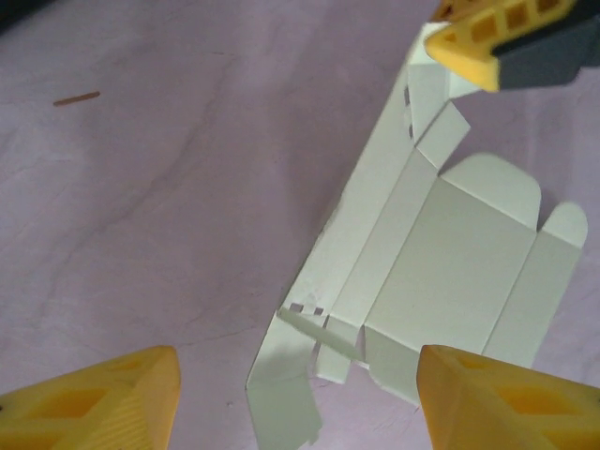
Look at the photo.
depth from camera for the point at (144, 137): About 319 millimeters.
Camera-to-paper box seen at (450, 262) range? About 318 millimeters.
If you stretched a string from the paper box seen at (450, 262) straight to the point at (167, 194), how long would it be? About 250 millimeters.
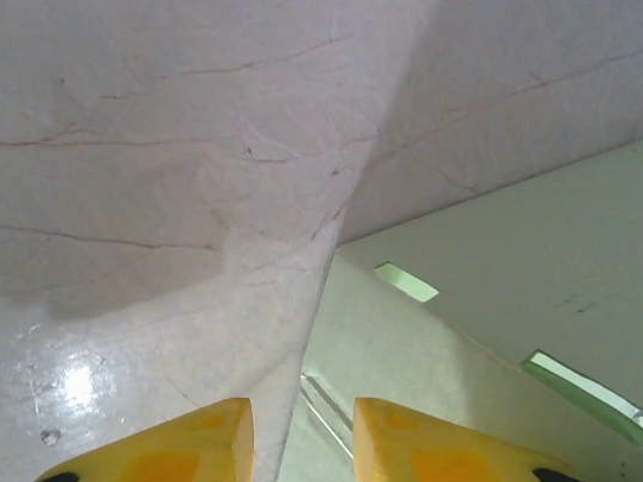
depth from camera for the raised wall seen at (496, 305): About 97 millimeters.
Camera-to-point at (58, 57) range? About 92 millimeters.
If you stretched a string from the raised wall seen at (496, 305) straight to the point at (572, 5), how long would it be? About 107 millimeters.
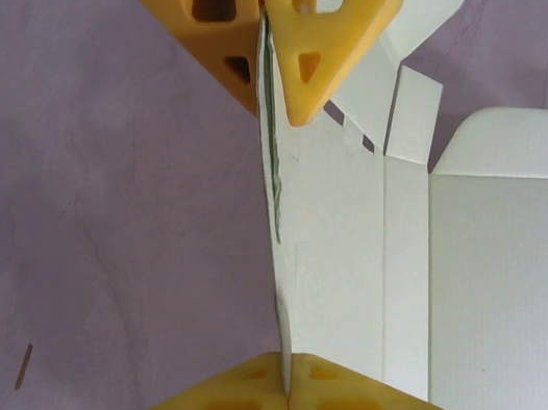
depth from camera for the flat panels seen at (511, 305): About 222 millimeters.
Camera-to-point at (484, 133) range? About 232 millimeters.
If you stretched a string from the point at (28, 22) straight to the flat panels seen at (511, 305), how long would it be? About 450 millimeters.
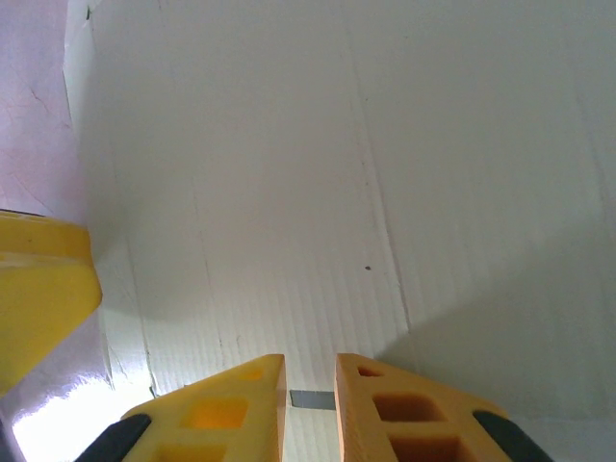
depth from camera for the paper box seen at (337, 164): About 107 millimeters.
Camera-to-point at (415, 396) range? About 71 millimeters.
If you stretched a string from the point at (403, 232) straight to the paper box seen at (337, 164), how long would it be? About 27 millimeters.
